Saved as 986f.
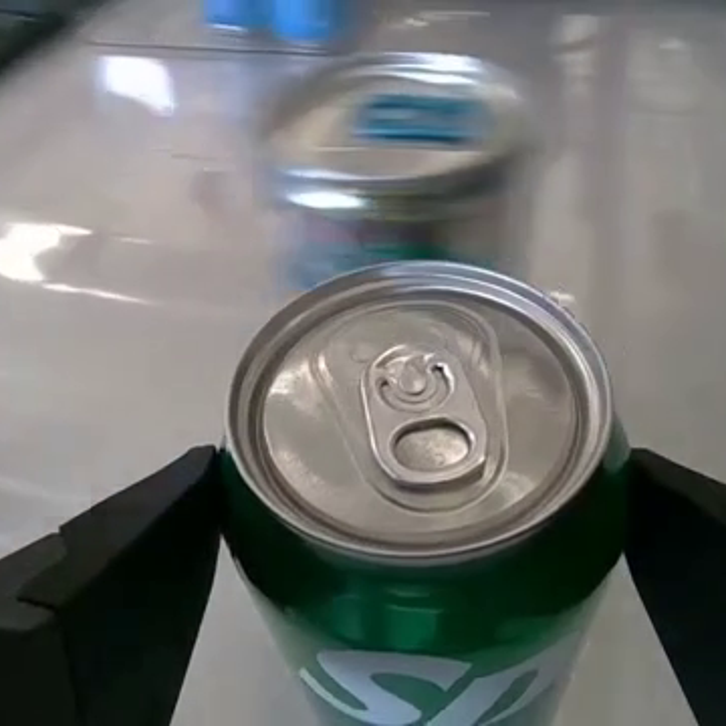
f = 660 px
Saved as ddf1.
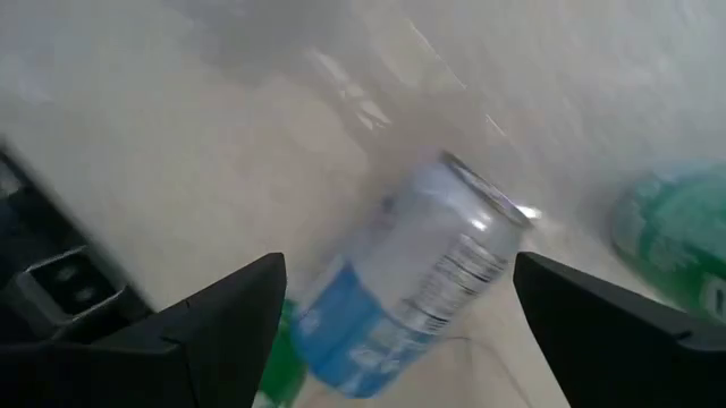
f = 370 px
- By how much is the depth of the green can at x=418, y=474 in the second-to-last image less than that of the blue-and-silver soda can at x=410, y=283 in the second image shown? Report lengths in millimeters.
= 50
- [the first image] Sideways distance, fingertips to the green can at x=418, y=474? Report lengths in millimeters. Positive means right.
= -4
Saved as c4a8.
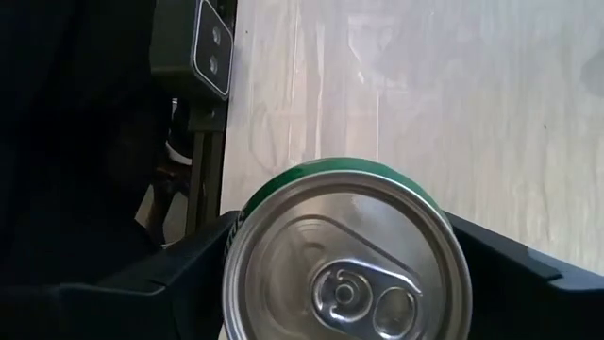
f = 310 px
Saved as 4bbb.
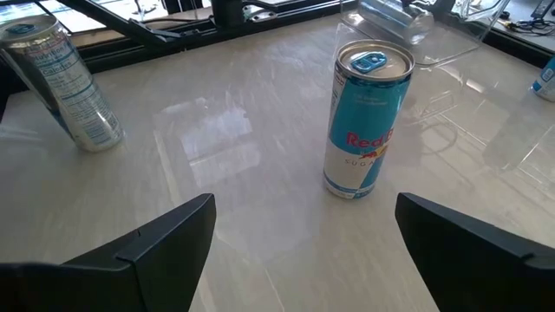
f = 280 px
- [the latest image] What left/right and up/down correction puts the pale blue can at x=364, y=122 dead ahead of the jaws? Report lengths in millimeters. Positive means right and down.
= (+47, -8)
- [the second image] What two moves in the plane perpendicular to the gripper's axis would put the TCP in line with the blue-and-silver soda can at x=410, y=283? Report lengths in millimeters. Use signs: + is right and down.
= (+4, +17)
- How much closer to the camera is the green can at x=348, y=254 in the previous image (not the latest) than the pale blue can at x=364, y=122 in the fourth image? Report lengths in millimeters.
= 128
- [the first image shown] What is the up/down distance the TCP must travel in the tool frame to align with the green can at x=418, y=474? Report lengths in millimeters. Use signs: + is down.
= -14
